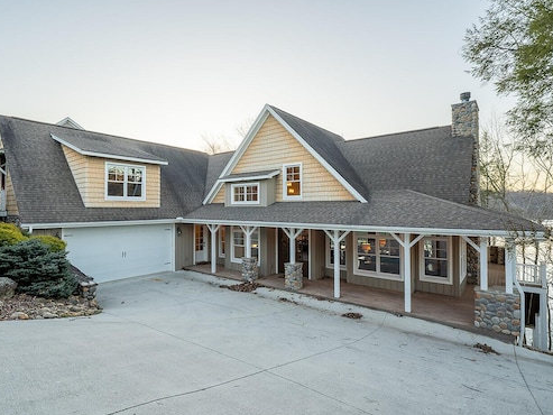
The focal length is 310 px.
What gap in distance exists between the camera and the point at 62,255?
27.7 feet

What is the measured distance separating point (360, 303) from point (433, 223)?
10.7 ft

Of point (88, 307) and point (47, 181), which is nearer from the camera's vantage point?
point (88, 307)

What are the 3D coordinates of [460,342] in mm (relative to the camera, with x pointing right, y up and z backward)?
(4173, -3089, -7322)

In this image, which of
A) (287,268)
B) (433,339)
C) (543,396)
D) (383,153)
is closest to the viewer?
(543,396)

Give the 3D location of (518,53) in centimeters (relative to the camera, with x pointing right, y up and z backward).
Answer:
(508, 326, -686)

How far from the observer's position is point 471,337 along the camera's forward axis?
757 cm

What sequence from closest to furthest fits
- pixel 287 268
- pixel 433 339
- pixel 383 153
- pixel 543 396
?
pixel 543 396, pixel 433 339, pixel 287 268, pixel 383 153

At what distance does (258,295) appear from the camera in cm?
1072

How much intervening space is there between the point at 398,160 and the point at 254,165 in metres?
6.16

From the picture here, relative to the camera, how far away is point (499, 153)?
17658mm

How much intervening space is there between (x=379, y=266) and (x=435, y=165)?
4.46 metres

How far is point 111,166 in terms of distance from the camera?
12400 millimetres

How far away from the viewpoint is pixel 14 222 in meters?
10.3

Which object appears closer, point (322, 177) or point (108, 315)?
point (108, 315)

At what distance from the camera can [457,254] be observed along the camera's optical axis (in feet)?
34.6

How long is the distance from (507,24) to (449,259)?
264 inches

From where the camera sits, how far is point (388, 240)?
11.2 meters

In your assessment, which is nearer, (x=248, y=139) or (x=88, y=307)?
(x=88, y=307)

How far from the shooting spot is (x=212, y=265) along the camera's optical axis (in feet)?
44.1

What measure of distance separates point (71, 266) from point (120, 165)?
4.65m

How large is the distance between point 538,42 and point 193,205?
44.4ft

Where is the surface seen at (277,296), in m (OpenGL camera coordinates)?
(0.00, -3.04, -10.50)
